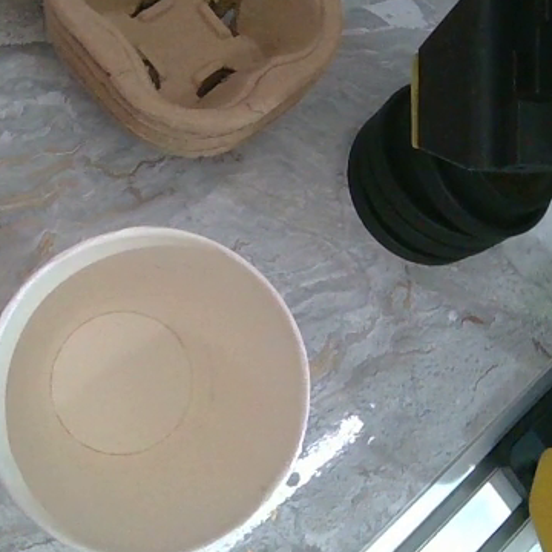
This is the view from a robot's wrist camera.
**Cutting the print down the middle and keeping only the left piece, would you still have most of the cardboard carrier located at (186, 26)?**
yes

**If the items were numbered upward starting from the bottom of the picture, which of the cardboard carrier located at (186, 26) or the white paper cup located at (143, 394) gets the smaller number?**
the white paper cup

